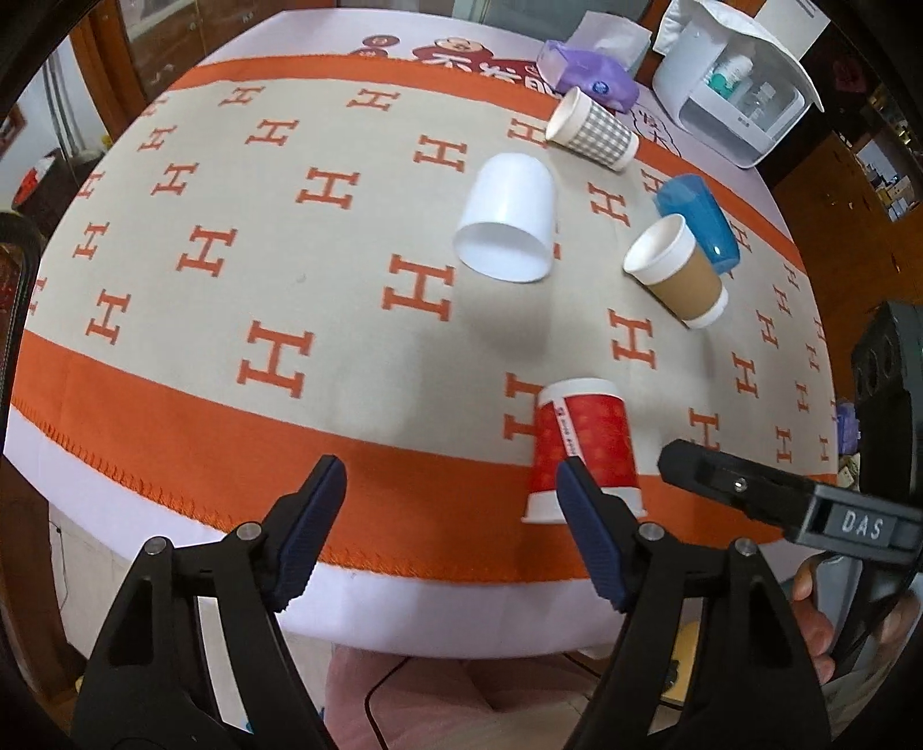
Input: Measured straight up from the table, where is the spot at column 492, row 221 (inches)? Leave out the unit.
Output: 2.2
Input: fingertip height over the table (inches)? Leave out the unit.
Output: 3.4
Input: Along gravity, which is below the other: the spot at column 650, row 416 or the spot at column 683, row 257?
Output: spot at column 650, row 416
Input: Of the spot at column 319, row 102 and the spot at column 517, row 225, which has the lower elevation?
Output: spot at column 319, row 102
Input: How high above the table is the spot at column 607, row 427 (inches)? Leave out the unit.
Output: 2.4
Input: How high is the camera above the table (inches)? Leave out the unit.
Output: 8.6
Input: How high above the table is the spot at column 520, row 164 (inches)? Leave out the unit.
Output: 2.1
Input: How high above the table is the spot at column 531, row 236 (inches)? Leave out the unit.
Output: 2.2
